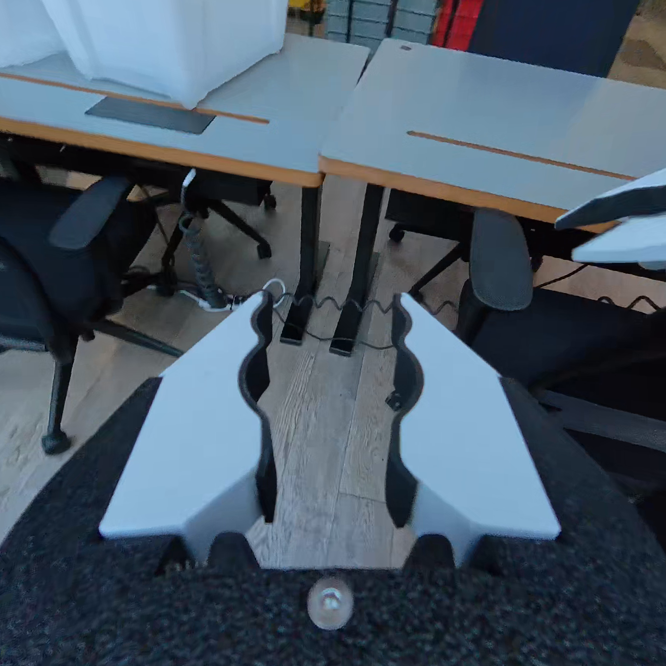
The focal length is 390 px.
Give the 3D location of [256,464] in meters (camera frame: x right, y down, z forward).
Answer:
(-0.014, 0.025, 0.072)

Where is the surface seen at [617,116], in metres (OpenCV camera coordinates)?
(0.712, -0.539, 0.971)

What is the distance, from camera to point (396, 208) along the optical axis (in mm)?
826

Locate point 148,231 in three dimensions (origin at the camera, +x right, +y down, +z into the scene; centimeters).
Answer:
(-49.2, -26.8, 103.6)

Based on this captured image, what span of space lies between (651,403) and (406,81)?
899 mm

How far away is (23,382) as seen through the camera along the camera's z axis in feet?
4.003

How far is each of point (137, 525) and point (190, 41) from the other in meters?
0.966

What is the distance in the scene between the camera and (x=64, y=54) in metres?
0.983

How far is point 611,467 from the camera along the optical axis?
698 millimetres

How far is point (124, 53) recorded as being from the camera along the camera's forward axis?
826 mm

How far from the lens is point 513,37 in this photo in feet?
4.055

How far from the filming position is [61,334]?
0.809 metres

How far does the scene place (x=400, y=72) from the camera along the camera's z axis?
3.346ft

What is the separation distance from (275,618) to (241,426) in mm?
38

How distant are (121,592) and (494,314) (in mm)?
858

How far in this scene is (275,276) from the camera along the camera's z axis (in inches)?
62.81

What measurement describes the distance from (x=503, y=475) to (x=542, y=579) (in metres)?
0.018
